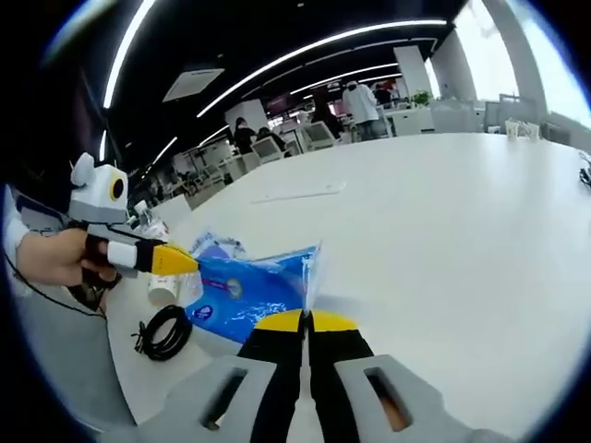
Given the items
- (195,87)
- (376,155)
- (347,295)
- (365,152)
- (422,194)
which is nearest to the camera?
(347,295)

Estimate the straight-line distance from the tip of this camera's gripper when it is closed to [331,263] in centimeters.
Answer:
12.3

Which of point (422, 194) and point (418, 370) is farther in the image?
point (422, 194)

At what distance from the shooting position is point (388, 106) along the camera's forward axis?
3.946m

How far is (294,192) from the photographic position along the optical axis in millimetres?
538

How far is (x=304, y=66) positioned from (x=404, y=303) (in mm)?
5892

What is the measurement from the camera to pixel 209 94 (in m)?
3.702

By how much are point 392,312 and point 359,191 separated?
0.963ft

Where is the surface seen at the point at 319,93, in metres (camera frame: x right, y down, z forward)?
(0.273, -2.259, 2.804)

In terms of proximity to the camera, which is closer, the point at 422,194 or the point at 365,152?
the point at 422,194

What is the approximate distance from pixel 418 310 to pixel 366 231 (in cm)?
15.2

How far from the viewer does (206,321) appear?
0.145 metres

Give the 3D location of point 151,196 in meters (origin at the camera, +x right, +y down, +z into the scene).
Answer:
(-4.324, -0.809, 4.250)

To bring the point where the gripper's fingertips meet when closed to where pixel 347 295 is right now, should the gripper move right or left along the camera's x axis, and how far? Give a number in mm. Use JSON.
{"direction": "right", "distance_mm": 35}

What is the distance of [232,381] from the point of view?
45 millimetres

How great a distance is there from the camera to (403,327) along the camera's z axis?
0.459 ft

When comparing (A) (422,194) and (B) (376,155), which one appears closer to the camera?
(A) (422,194)

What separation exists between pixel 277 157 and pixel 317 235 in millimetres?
2913

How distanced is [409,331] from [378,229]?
166 mm

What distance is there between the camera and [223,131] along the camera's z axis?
5128 mm

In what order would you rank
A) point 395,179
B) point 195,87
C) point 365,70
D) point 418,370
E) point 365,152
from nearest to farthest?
point 418,370 → point 395,179 → point 365,152 → point 195,87 → point 365,70

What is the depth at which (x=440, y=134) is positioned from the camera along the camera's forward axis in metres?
0.661

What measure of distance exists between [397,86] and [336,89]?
273.0 centimetres

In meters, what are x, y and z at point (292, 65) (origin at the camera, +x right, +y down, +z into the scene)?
(-0.321, -4.307, 3.983)

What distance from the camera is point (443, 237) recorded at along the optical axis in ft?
0.679

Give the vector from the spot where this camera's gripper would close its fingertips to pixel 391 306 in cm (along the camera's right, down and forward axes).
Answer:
(7.3, 2.5, 3.6)

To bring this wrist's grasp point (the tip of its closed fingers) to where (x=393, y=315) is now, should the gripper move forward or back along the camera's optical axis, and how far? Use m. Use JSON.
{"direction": "forward", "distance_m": 0.027}
